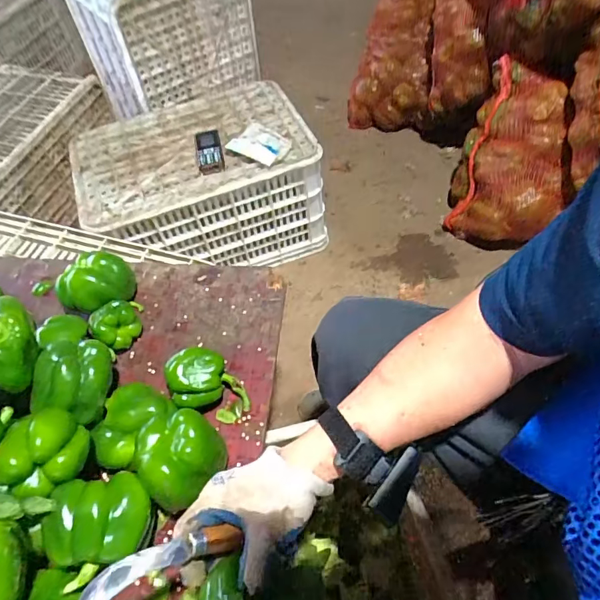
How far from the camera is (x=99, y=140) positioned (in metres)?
1.00

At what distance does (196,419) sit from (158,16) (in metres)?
0.97

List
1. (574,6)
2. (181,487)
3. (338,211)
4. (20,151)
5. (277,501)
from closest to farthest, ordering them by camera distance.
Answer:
(277,501)
(181,487)
(574,6)
(20,151)
(338,211)

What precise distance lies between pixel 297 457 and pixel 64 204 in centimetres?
91.3

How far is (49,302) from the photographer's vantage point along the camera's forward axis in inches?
26.16

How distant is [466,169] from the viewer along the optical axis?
1074 millimetres

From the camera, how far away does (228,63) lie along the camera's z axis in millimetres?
1122

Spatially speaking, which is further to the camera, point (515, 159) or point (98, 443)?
point (515, 159)

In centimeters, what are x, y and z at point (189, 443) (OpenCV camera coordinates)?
(-10.8, 14.1, 43.9)

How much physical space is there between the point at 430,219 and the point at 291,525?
0.94 m

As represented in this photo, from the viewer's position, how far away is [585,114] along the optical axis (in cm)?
84.1

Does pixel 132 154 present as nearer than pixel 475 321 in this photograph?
No

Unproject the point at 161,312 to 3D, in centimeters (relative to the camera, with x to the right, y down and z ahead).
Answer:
(-19.8, 1.9, 63.6)

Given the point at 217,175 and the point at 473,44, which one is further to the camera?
the point at 473,44

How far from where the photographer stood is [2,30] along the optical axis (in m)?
1.48

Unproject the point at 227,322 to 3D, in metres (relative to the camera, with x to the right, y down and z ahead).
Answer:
(-0.101, 0.031, 0.619)

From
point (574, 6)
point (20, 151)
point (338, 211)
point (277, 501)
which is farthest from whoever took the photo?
point (338, 211)

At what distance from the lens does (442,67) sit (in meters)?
1.09

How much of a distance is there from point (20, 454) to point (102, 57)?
109.1 centimetres

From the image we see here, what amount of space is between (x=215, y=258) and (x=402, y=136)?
70.6 centimetres

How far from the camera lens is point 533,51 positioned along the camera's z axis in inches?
34.53

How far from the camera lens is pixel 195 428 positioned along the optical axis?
1.482 ft

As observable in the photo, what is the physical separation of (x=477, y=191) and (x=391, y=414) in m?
0.82
